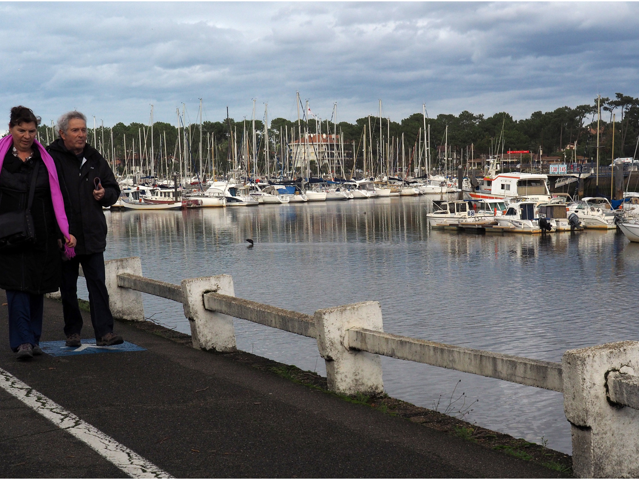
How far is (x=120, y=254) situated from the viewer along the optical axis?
1437 inches

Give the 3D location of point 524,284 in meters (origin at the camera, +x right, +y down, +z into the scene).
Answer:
(6.80, 1.47, 24.99)

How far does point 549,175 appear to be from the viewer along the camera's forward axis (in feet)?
251

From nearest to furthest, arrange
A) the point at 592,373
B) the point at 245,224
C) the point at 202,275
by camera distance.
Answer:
the point at 592,373 → the point at 202,275 → the point at 245,224

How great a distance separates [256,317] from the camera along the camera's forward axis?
7041 millimetres

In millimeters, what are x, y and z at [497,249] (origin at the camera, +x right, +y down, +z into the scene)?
(8546, 437, 36082)

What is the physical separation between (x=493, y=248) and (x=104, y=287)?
3057 cm

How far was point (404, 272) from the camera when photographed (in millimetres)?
28410

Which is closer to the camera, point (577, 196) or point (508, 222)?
point (508, 222)

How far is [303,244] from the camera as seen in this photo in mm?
41009

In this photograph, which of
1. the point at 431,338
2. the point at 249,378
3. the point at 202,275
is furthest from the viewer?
the point at 202,275

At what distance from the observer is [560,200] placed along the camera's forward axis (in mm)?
48863

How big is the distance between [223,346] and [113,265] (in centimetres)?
239

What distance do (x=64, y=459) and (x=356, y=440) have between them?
1857 mm

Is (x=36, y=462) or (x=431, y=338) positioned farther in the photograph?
(x=431, y=338)

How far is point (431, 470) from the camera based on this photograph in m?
4.51

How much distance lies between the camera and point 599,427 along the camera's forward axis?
4407 mm

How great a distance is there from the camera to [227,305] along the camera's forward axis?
7.51 metres

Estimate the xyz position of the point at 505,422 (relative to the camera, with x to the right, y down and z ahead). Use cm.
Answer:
(243, 238, 982)

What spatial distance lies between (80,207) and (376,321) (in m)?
3.20

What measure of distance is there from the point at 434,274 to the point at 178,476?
77.4 feet

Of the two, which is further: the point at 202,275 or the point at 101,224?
the point at 202,275

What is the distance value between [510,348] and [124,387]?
406 inches
